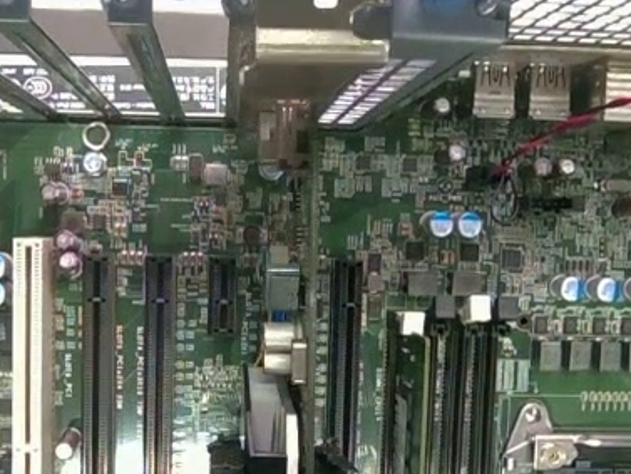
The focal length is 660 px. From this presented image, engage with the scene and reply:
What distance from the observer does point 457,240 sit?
9.10 inches

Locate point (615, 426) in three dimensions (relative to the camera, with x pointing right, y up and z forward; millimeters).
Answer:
(105, -67, 241)

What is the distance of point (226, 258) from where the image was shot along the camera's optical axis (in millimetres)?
216

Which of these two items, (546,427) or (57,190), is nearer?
(57,190)

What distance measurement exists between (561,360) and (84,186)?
174 mm

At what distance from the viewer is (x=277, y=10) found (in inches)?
4.52

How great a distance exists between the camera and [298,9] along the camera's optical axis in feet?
0.379

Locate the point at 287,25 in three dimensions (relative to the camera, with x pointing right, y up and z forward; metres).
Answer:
(-0.005, 0.037, 0.116)

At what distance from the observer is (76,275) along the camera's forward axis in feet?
0.690

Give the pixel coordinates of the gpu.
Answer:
[275, 429]

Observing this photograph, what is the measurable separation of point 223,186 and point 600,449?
0.526ft

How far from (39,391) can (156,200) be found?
73 mm

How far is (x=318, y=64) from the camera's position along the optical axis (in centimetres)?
12.8

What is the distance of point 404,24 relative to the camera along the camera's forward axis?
4.57 inches

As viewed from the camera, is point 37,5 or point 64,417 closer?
point 37,5

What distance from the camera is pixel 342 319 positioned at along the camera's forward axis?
0.736ft

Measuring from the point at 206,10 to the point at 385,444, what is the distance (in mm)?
165

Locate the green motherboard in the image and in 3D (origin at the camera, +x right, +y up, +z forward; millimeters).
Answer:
(148, 221), at (-56, 5, 217)

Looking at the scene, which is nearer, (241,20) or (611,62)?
(241,20)
